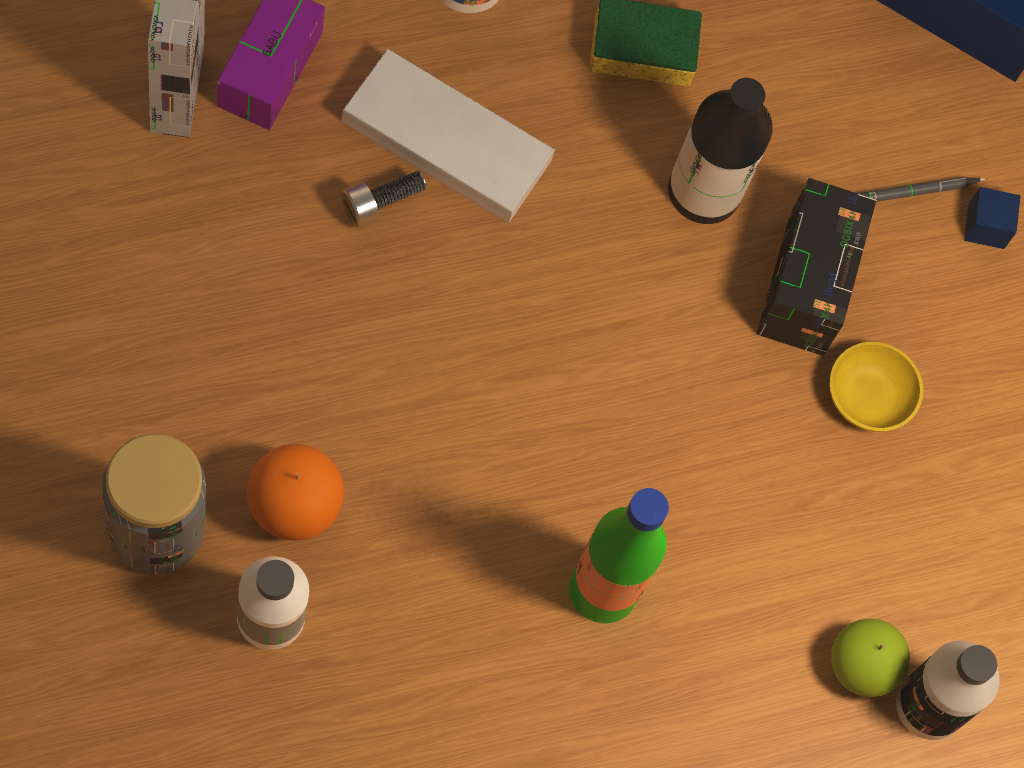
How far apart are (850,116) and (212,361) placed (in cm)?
63.9

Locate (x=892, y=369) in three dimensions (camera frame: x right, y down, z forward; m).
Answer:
(0.339, -0.013, 2.285)

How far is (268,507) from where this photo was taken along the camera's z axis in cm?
211.6

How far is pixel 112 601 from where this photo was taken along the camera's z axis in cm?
213.6

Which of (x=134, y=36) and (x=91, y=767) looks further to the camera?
(x=134, y=36)

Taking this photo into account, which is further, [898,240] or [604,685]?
[898,240]

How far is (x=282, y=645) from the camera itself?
83.95 inches

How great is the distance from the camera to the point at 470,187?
2284mm

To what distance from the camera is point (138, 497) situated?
6.657ft

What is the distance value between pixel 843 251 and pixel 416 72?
0.42 metres

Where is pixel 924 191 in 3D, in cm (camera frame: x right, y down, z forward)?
(37.9, -17.7, 235.5)

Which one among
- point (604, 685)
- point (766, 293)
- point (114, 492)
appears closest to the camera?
point (114, 492)

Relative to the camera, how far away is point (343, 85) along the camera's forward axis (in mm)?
2331

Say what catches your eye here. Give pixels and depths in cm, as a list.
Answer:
- box (447, 135): 229.7 cm

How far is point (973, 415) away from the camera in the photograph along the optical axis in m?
2.29

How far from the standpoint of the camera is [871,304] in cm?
231.7

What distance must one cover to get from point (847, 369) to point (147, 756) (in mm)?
701

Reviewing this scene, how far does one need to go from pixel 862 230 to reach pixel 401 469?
457 mm
